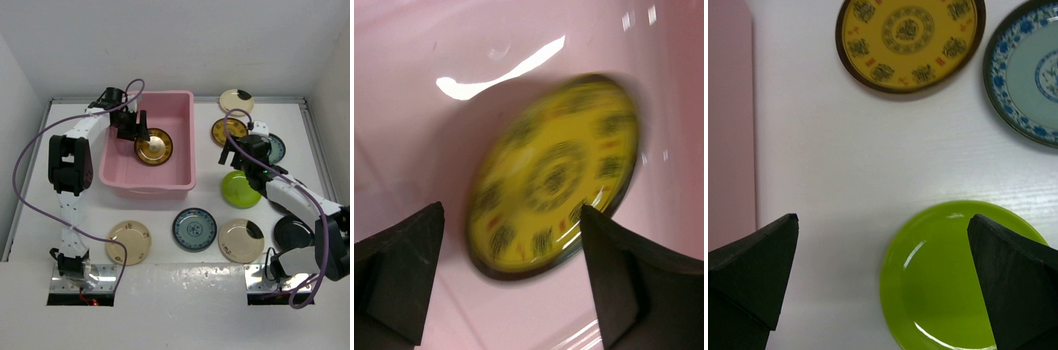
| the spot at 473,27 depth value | 158 millimeters |
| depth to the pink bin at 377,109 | 152 millimeters |
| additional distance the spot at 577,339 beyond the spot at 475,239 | 110 millimeters |
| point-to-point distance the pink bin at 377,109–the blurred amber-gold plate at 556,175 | 109 millimeters |
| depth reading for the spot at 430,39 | 151 millimeters |
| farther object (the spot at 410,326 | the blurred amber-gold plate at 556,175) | the blurred amber-gold plate at 556,175 |
